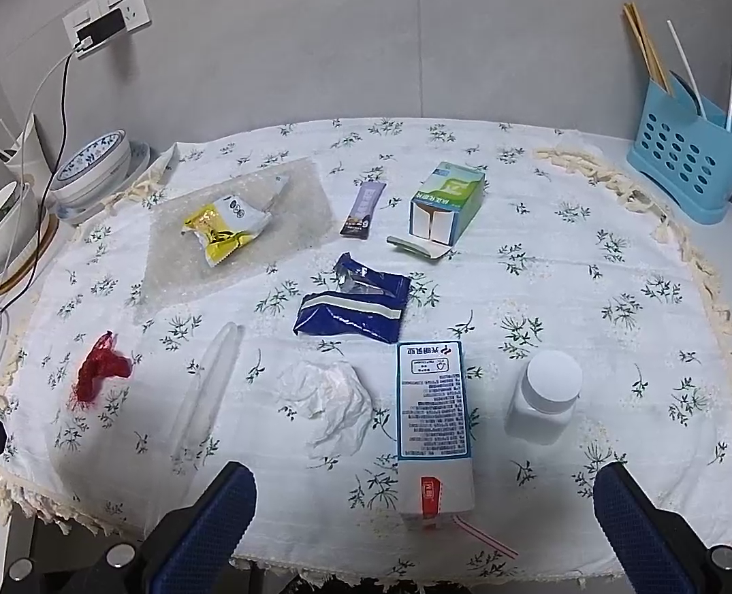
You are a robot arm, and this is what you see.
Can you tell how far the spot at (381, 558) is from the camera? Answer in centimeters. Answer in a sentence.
Along the camera's viewing axis, the spot at (381, 558) is 23.7cm out.
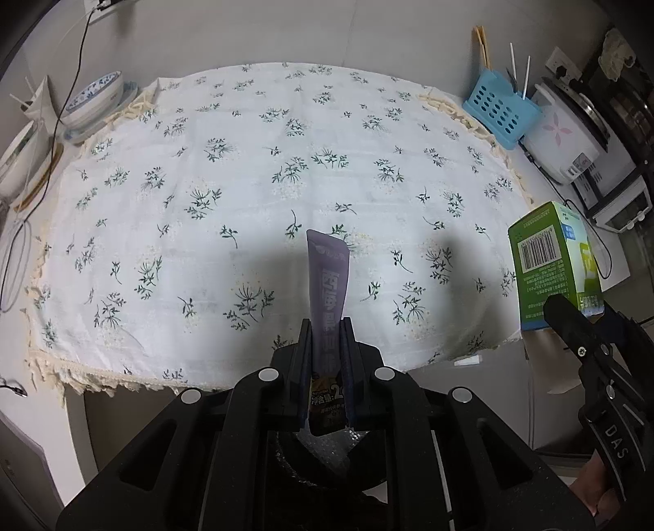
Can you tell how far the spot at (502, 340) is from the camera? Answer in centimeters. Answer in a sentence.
Along the camera's viewing axis, the spot at (502, 340) is 24.1cm out.
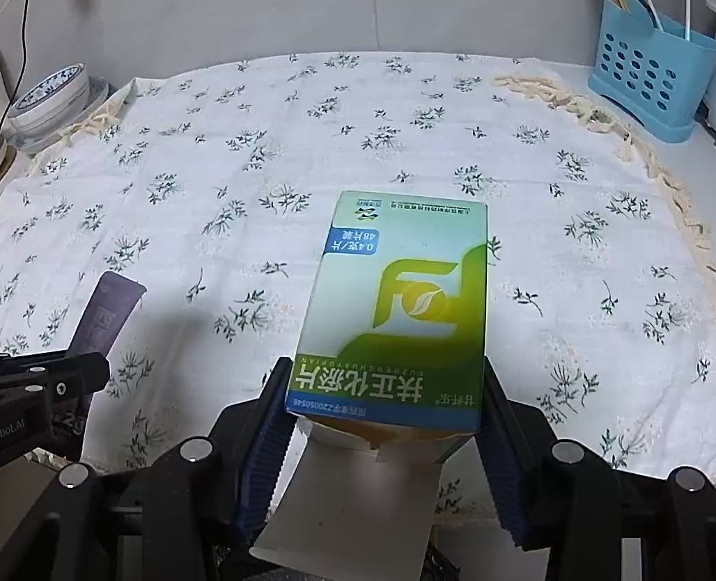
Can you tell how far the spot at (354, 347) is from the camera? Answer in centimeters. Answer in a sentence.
Along the camera's viewing axis, the spot at (354, 347) is 10.9cm out.
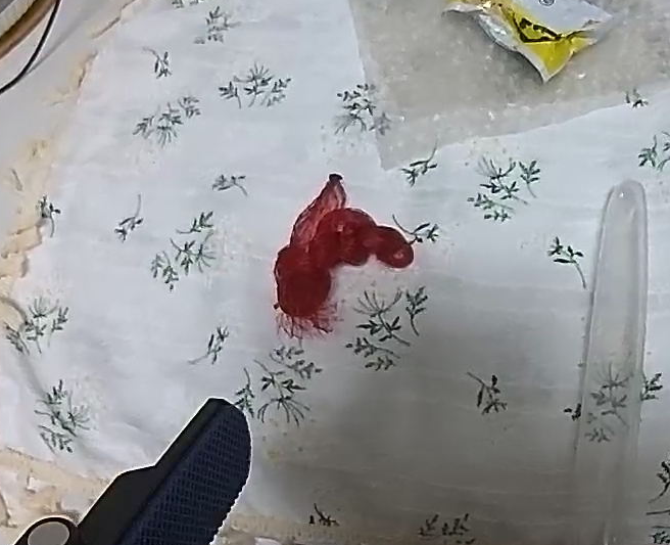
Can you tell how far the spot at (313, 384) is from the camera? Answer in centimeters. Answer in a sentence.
Along the camera's viewing axis, the spot at (313, 384) is 29.6cm out.
